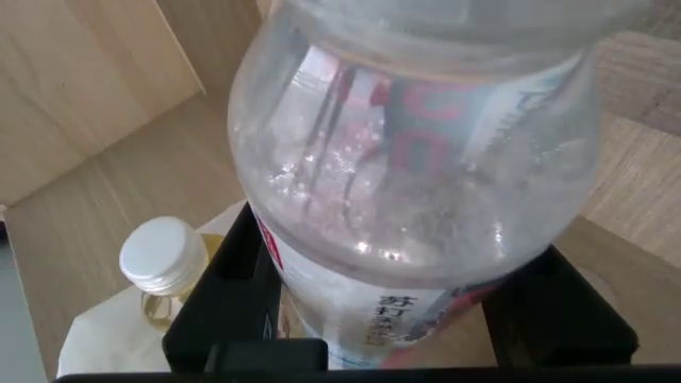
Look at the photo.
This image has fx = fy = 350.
Looking at this photo, what's the depth of the spot at pixel (63, 153) (centimeters)? -> Roughly 49.6 centimeters.
Depth to the spot at pixel (194, 243), please. Report lengths in centimeters. -> Roughly 18.8 centimeters.
Please tell me the depth of the spot at pixel (122, 59) as seen from the camera. Report lengths in centimeters. -> Roughly 48.3 centimeters.
Given 10 centimeters, is the spot at pixel (643, 143) nearer the camera than that? Return a boolean. -> False
For this photo, is the spot at pixel (200, 97) or the spot at pixel (71, 53) closer to the camera? -> The spot at pixel (71, 53).
